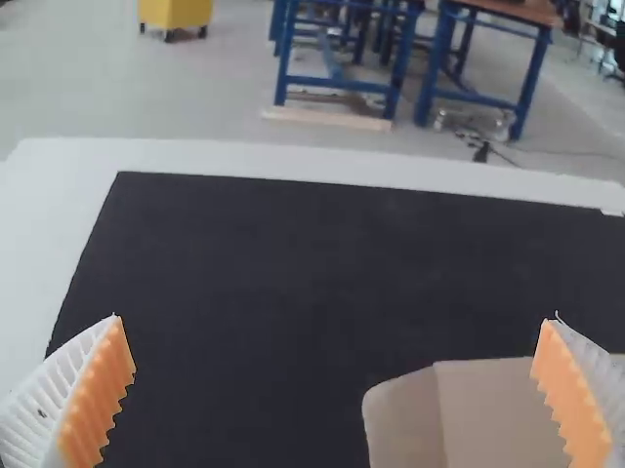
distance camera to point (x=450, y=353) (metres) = 0.60
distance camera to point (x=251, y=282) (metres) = 0.66
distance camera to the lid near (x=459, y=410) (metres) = 0.38
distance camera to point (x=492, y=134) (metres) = 3.50
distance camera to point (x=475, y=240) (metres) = 0.82
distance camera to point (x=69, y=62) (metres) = 3.74
